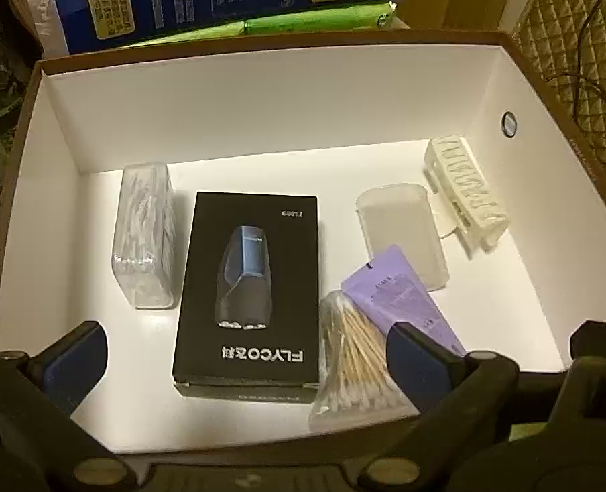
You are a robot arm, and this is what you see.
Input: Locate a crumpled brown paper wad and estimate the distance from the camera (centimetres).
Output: I can't find the crumpled brown paper wad in this picture.
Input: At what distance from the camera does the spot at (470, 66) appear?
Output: About 35.2 cm.
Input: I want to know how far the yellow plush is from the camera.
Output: I can't spot any yellow plush.
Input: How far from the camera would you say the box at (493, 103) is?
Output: About 37.1 cm.
